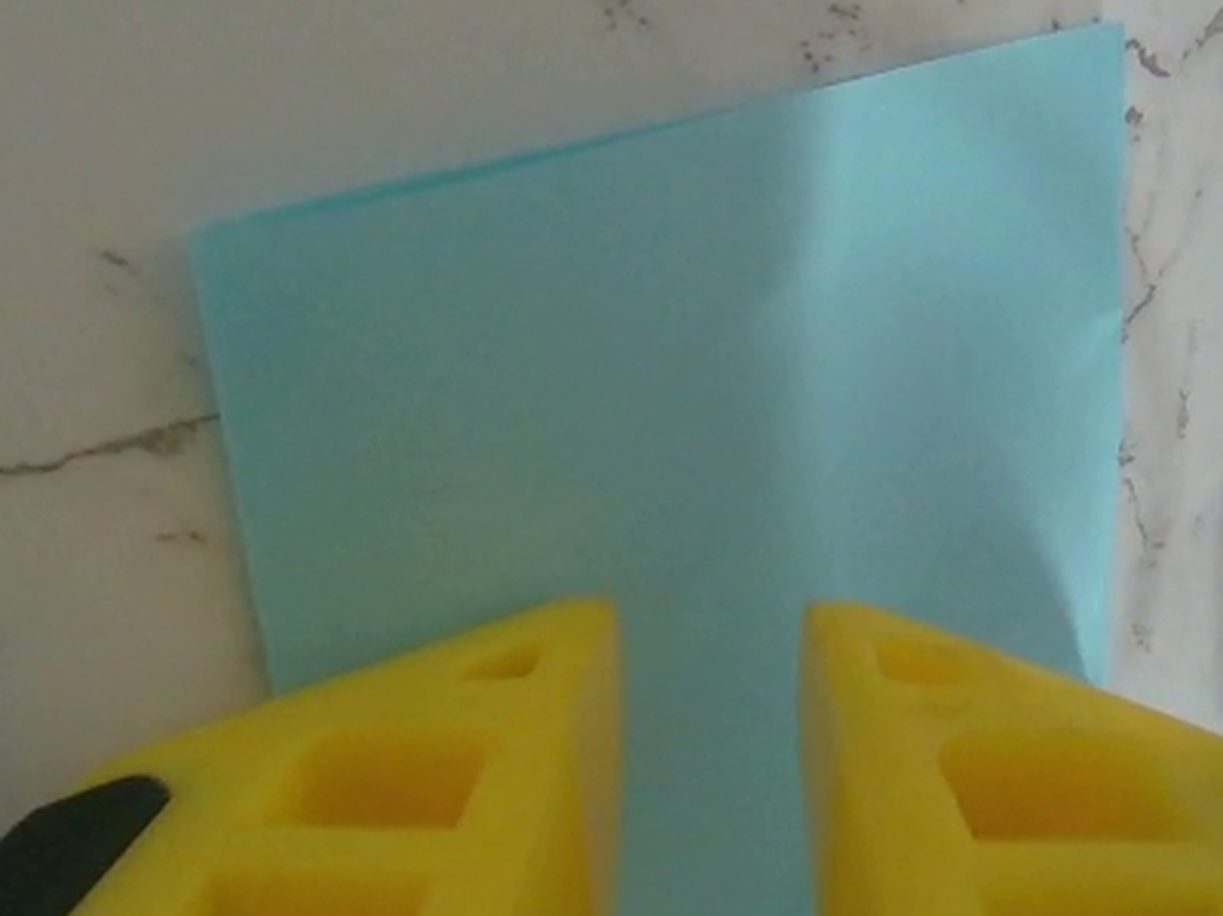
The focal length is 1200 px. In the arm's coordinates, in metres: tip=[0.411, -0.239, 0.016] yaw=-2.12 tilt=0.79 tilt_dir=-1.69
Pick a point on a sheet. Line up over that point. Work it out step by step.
Sheet: pixel (703, 295)
Spot straight below the gripper: (668, 638)
Offset right in the image: about 0.003 m
Offset up in the image: about 0.029 m
Image right, in the arm's axes = (cos(yaw), sin(yaw)) = (cos(-2.12), sin(-2.12)) = (-0.522, -0.853)
Image up, in the arm's axes = (-sin(yaw), cos(yaw)) = (0.853, -0.522)
Move = offset right * image right + offset up * image up = 0.003 * (-0.522, -0.853) + 0.029 * (0.853, -0.522) = (0.023, -0.018) m
Target = tip + move = (0.411, -0.239) + (0.023, -0.018) = (0.434, -0.257) m
Length of the move = sqrt(0.023^2 + (-0.018)^2) = 0.029 m
Lined up before the move (within 0.02 m)? 0.029 >= 0.02, so no
